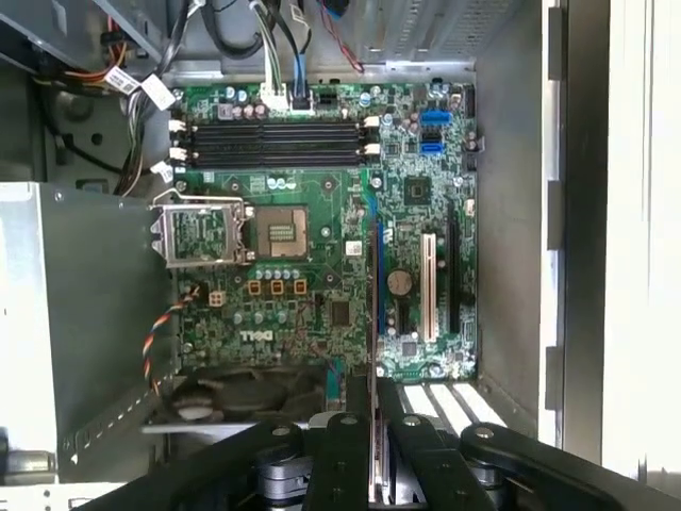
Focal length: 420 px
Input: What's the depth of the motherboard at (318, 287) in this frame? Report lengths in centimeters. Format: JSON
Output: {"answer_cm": 34.6}
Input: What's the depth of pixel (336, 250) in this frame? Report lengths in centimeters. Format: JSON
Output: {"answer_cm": 34.4}
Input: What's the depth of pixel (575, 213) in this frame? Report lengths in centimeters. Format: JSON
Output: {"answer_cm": 19.0}
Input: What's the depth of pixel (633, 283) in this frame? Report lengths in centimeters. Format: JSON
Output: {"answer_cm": 36.0}
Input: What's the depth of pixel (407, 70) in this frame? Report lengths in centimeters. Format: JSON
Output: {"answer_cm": 34.0}
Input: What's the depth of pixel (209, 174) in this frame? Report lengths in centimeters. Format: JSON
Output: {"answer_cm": 33.6}
